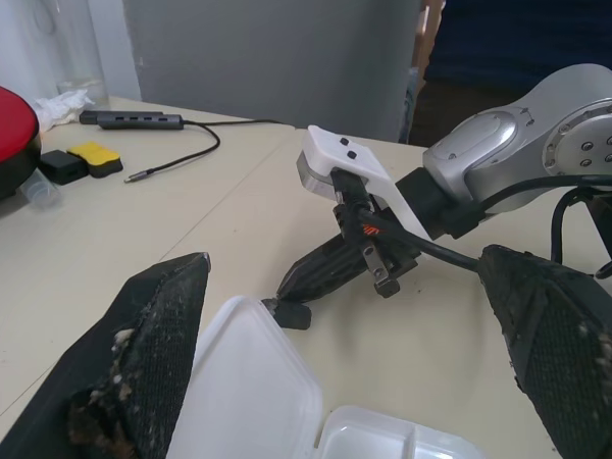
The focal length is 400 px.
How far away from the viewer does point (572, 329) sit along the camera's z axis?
0.216ft

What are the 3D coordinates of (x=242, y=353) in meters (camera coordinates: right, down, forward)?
(-0.029, 0.057, 0.186)

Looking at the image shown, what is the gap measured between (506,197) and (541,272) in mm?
174

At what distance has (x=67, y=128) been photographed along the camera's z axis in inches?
23.96

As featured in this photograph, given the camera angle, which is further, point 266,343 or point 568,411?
point 266,343

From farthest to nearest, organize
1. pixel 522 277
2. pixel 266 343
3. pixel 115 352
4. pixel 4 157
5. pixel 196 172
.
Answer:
pixel 196 172, pixel 4 157, pixel 266 343, pixel 522 277, pixel 115 352

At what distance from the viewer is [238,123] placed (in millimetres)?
653

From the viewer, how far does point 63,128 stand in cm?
60.8

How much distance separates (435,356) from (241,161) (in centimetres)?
35.5

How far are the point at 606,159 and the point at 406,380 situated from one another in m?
0.173

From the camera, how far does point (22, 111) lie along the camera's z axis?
16.75 inches

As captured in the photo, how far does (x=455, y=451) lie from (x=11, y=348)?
29.0 cm

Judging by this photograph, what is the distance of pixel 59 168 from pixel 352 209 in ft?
1.296

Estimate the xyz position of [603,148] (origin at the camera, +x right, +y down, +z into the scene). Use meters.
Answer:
(0.159, -0.044, 0.210)

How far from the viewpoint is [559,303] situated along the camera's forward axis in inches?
2.73

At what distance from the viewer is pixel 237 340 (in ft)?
0.604

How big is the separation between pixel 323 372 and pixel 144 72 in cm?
79.8

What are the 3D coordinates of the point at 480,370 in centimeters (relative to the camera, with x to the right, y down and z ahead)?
(11.5, 9.3, 26.1)

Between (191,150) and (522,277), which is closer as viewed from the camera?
(522,277)

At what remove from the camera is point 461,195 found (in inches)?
9.52

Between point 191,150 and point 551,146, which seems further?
point 191,150

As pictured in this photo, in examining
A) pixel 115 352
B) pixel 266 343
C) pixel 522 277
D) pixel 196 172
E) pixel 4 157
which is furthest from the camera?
pixel 196 172

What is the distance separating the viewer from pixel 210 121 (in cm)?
65.0
